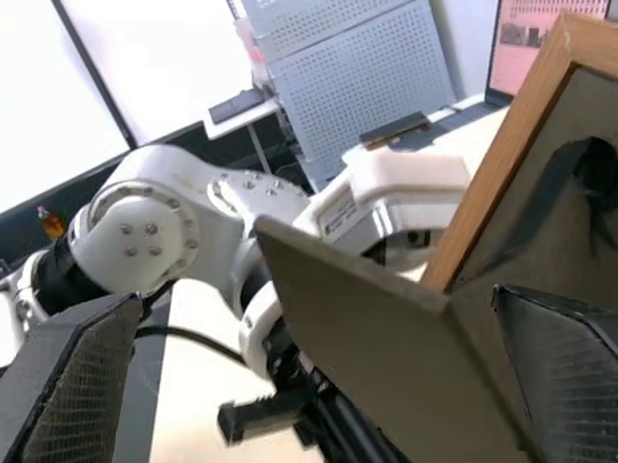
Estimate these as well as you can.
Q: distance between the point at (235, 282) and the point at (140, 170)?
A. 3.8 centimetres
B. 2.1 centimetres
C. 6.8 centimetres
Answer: C. 6.8 centimetres
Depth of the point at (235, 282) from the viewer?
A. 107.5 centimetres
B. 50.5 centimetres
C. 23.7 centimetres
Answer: C. 23.7 centimetres
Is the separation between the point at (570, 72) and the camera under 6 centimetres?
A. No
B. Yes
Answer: A. No
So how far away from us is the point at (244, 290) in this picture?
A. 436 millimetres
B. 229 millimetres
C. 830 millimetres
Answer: B. 229 millimetres
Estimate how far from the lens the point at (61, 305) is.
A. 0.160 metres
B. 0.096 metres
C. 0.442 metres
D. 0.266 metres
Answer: D. 0.266 metres
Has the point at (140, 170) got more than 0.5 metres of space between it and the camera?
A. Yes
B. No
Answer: B. No
